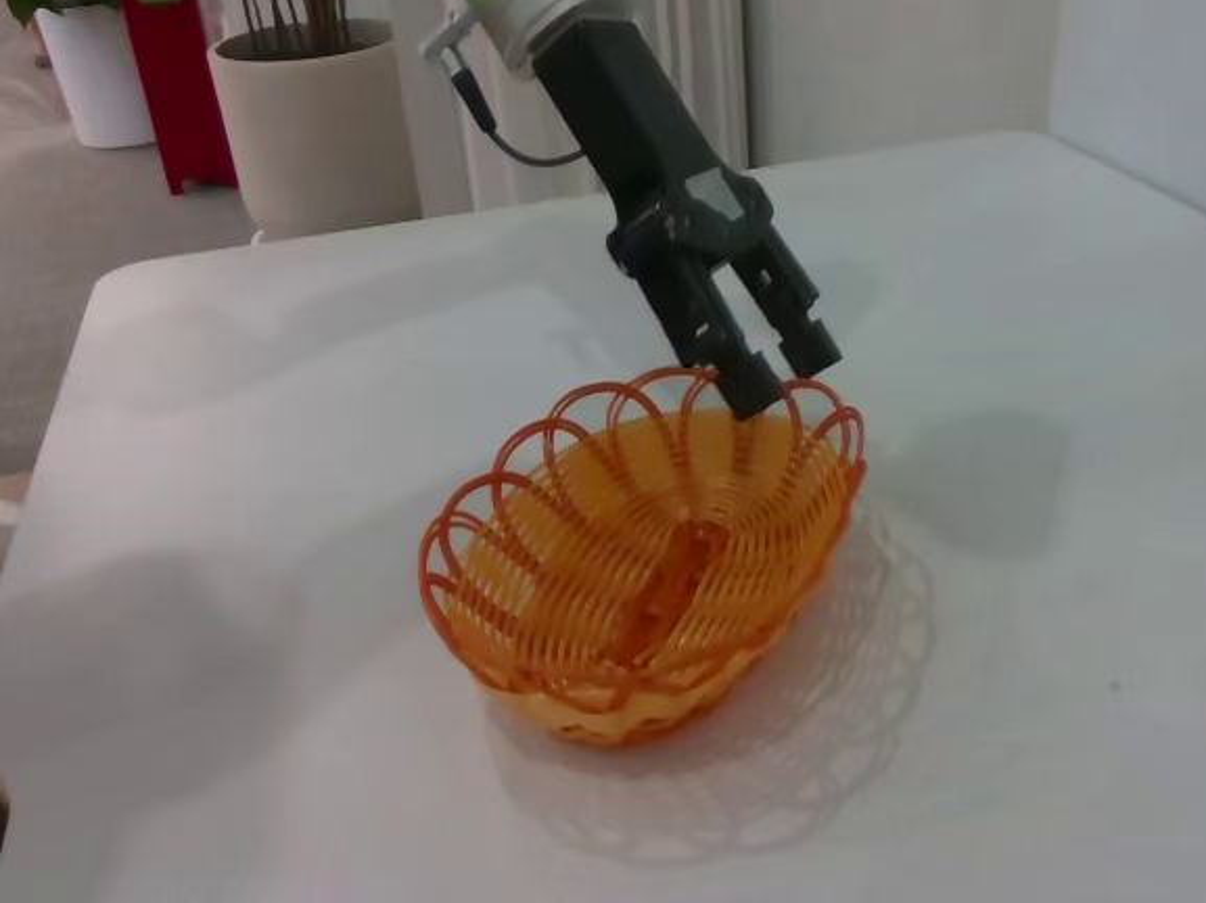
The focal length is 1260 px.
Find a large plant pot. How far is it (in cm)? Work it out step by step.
Pixel: (90, 51)
Edges: (78, 9), (114, 147)
Size in pixels = √((114 − 78)² + (147 − 9)²) = 143 px
Real size ≈ 37.1 cm
Depth = focal length × real size / size in pixels = 1260 × 37.1 / 143 = 326.9 cm
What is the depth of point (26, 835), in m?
0.350
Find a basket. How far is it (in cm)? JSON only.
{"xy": [619, 580], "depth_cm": 42.2}
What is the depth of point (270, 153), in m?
2.158
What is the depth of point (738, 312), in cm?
62.4
